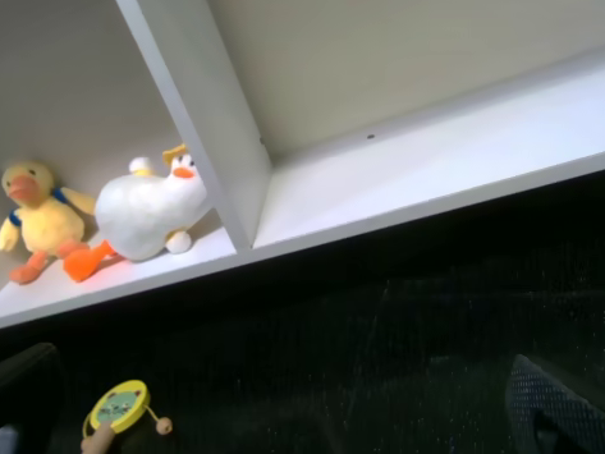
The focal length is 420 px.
Starting a slow upward pan at the bottom of the picture, which would a viewer see before the other: the rattle or the white plush duck near (150, 206)? Return JSON. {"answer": "the rattle"}
A lid slides in horizontally and hides the white plush duck near (150, 206) only after hiding the yellow plush duck near (47, 219). From which side of the image does it enter: left or right? Return JSON. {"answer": "left"}
If I drag the white plush duck near (150, 206) straight toward the yellow plush duck near (47, 219), which way does it move in the image, left or right? Return JSON. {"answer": "left"}
For a loop over y counting up from 0 in top-left-origin pixel coordinates, which is reached first, the rattle or the white plush duck near (150, 206)? Return JSON. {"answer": "the white plush duck"}
From the camera's view, is it false that the rattle is to the right of the gripper? Return JSON. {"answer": "yes"}
Of the two sideways gaps around the rattle, is the gap to the left border the smaller one? Return JSON. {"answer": "yes"}
